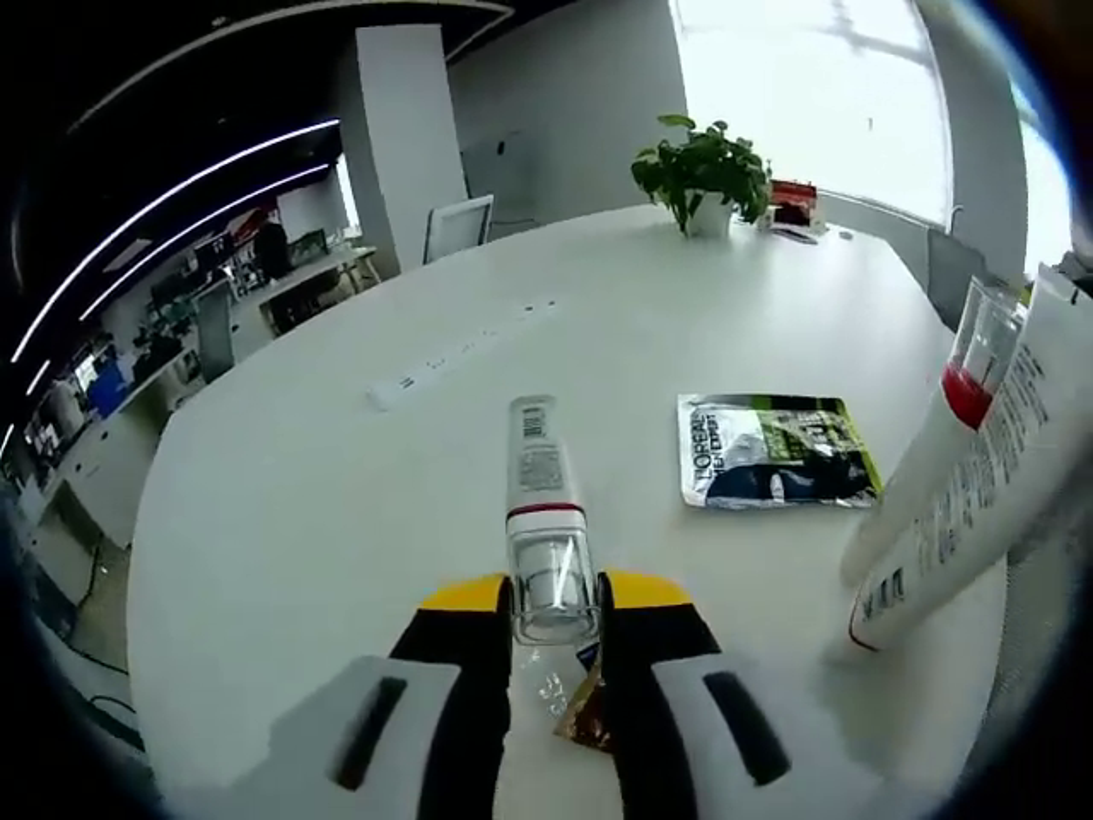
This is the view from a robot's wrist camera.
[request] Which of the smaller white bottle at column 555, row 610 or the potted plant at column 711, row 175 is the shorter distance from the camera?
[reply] the smaller white bottle
